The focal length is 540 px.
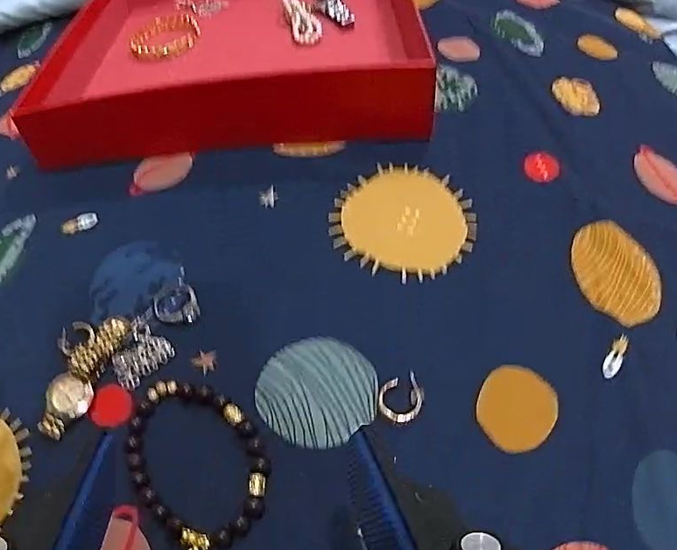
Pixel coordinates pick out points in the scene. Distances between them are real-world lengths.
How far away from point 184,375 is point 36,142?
7.13 inches

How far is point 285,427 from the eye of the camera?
0.202 metres

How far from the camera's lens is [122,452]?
0.646 ft

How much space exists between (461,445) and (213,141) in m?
0.205

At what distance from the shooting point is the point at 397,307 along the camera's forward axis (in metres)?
0.233

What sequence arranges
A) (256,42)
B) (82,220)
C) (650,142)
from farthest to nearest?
(256,42)
(650,142)
(82,220)

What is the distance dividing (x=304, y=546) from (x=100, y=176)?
23.6 cm

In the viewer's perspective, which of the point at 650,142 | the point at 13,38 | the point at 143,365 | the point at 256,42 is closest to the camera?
the point at 143,365

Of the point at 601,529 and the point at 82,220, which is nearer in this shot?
the point at 601,529

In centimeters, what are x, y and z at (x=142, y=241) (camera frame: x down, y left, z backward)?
(-1.8, 9.9, -26.3)

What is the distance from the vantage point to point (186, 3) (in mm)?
430

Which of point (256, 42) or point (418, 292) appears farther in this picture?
point (256, 42)

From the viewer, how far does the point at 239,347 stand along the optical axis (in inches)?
8.86

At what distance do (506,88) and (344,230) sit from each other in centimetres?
16.2

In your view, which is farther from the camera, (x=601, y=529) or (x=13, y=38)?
(x=13, y=38)

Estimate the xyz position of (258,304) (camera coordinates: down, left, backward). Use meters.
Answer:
(0.013, 0.035, -0.237)

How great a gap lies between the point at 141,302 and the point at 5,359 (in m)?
0.075

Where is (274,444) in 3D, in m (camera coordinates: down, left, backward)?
(0.064, 0.023, -0.198)

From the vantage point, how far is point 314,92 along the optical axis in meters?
0.268

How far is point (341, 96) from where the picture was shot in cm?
27.1

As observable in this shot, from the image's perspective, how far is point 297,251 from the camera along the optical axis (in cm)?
25.3

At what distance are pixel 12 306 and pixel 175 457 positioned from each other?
127 millimetres

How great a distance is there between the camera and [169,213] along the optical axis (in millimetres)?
273
